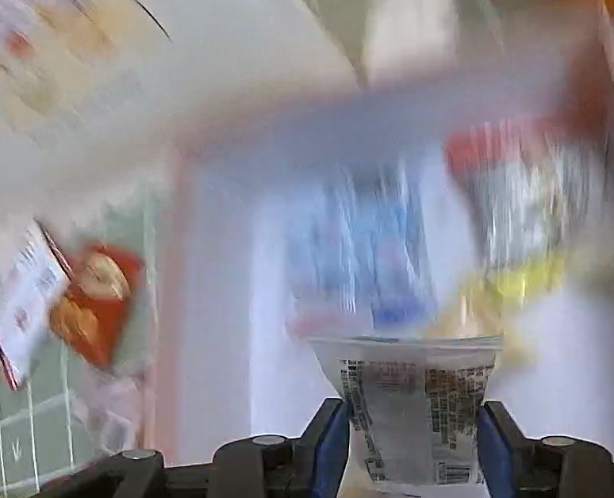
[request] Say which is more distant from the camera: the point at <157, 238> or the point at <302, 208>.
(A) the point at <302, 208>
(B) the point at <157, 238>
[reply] B
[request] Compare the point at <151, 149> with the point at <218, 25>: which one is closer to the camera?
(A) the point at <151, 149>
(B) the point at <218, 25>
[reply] B
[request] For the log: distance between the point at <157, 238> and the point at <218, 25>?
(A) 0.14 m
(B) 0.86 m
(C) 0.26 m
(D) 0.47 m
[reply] A
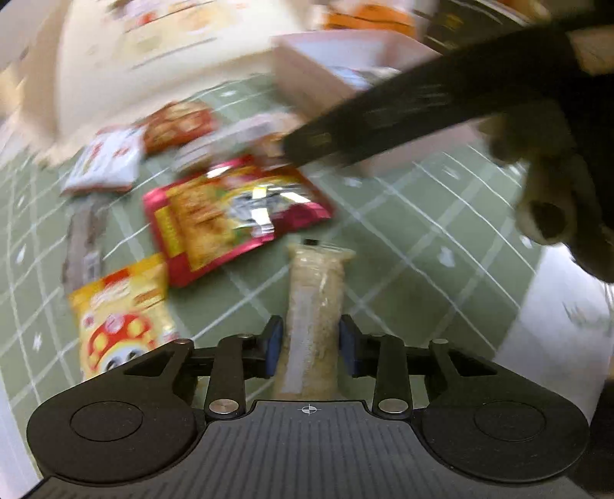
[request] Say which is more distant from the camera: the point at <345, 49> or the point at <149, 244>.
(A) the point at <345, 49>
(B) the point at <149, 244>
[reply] A
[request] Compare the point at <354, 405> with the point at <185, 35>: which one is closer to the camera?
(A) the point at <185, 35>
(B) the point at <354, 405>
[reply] B
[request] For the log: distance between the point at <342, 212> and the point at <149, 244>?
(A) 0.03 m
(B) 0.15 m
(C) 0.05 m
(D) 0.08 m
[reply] B
